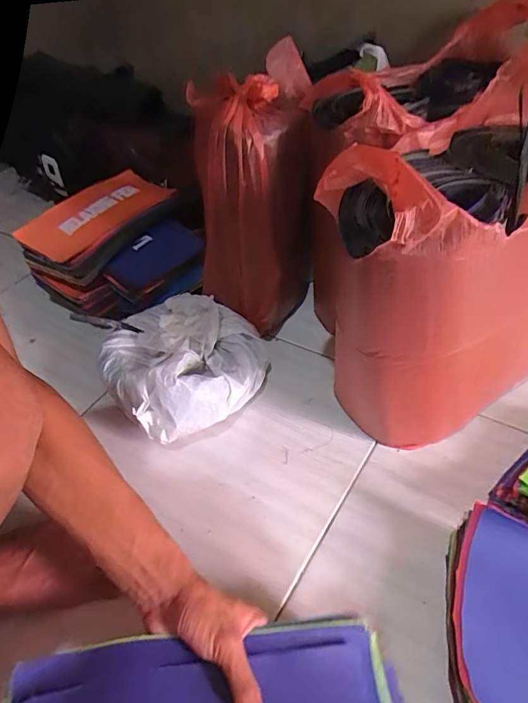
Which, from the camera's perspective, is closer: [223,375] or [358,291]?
[358,291]

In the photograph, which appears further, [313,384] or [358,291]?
[313,384]

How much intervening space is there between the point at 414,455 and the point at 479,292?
28.1cm

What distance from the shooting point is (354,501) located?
57.6 cm

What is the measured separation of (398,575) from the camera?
0.508m

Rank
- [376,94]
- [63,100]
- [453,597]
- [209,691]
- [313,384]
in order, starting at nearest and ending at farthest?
[209,691] → [453,597] → [376,94] → [313,384] → [63,100]

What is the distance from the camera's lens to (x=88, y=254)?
77.3 cm

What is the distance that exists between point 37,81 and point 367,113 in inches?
39.21

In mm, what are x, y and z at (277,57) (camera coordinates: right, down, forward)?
(19, -411, 657)

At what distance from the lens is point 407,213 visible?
0.348 m

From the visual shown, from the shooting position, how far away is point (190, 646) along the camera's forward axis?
0.382m

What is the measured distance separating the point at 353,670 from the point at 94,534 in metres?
0.251

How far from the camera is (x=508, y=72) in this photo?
52.1 centimetres

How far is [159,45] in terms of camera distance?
3.842 ft

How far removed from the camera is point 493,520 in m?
0.477

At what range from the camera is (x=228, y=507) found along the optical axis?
58.4 centimetres

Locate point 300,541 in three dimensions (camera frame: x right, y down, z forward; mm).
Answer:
(43, 221, 544)

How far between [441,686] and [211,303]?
1.769 ft

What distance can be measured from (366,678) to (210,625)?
13.9 centimetres

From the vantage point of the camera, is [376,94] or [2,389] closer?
[2,389]

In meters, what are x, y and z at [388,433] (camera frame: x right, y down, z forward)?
(0.157, 0.104, 0.592)

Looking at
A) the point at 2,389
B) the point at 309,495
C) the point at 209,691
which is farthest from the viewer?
the point at 309,495

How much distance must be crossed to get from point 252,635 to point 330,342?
0.467 metres
